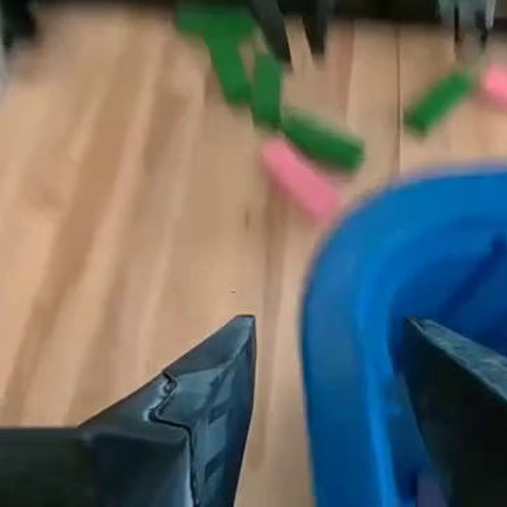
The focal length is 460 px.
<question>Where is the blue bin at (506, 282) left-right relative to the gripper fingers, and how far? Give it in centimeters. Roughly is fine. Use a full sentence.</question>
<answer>I need to move sideways to line up with the blue bin at (506, 282), and the move is 7 cm right.</answer>
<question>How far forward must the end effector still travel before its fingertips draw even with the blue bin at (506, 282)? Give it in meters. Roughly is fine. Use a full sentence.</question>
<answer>Along the tool axis, the blue bin at (506, 282) sits beyond the tool tip by 0.05 m.</answer>
